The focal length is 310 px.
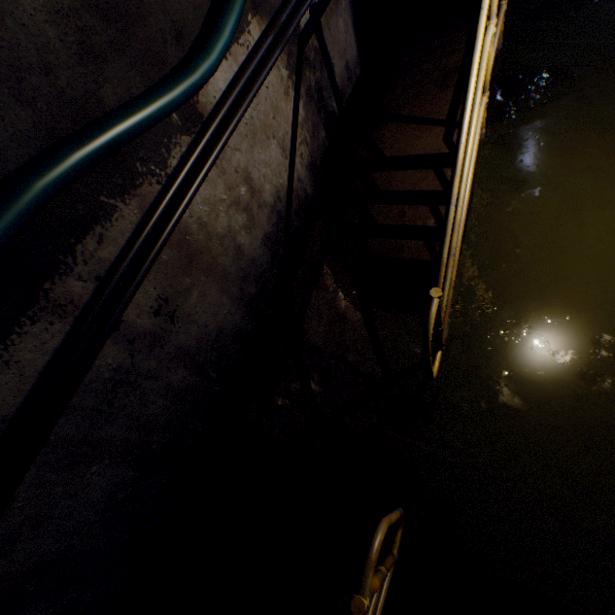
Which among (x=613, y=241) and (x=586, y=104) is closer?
(x=613, y=241)

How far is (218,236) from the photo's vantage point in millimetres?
2164

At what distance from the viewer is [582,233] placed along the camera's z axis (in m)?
2.88

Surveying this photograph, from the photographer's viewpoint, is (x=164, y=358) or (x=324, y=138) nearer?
(x=164, y=358)

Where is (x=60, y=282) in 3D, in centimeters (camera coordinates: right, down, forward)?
(-111, -12, 139)

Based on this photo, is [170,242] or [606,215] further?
[606,215]

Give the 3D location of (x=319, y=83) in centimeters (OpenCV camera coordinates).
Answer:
(10, -212, 293)

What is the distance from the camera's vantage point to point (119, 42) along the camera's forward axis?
4.62 feet

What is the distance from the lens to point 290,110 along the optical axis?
8.63 feet

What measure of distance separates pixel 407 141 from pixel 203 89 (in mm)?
1839

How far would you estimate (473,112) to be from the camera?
2.02 metres

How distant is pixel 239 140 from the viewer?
7.15ft

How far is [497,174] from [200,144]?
10.7 feet

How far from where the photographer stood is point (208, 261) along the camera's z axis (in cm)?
213

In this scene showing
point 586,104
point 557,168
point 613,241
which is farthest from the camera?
point 586,104

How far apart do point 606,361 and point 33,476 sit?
12.2ft

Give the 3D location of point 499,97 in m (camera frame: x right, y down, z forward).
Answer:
(2.20, -2.41, 3.57)

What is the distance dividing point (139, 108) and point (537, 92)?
4.36 m

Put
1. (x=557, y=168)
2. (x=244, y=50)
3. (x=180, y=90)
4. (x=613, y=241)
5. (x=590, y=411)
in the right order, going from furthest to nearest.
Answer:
(x=557, y=168) → (x=613, y=241) → (x=590, y=411) → (x=244, y=50) → (x=180, y=90)

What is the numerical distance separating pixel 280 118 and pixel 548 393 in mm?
3060

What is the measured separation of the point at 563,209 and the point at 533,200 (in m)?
0.27

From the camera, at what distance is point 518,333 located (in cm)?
271

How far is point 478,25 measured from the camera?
161 centimetres
